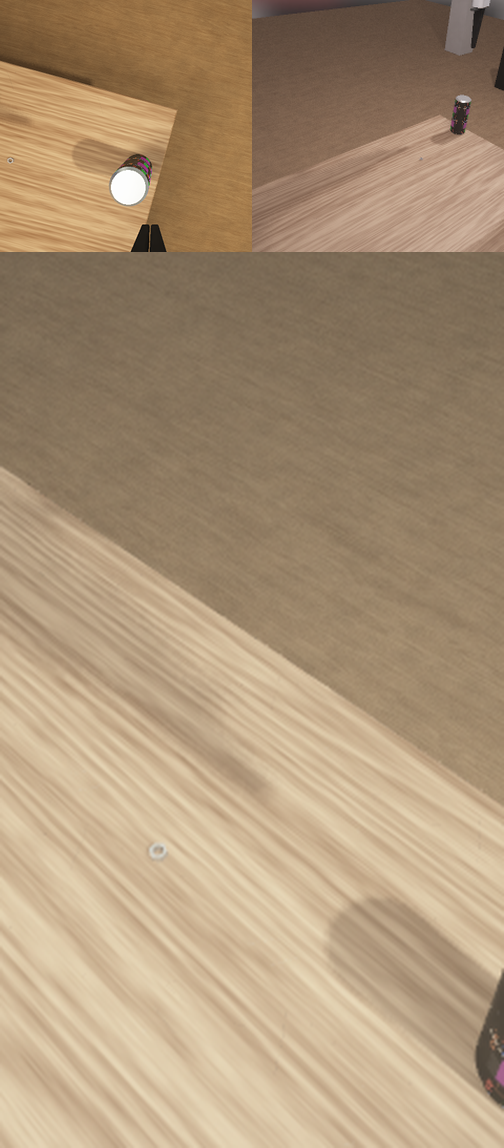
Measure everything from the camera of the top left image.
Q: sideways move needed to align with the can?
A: 2.8 centimetres to the left
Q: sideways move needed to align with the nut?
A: 25.6 centimetres to the left
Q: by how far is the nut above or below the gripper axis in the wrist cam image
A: 1.0 centimetres up
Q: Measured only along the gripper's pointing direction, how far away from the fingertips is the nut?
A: 29.7 centimetres
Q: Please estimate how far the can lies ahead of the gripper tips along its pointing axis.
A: 16.3 centimetres
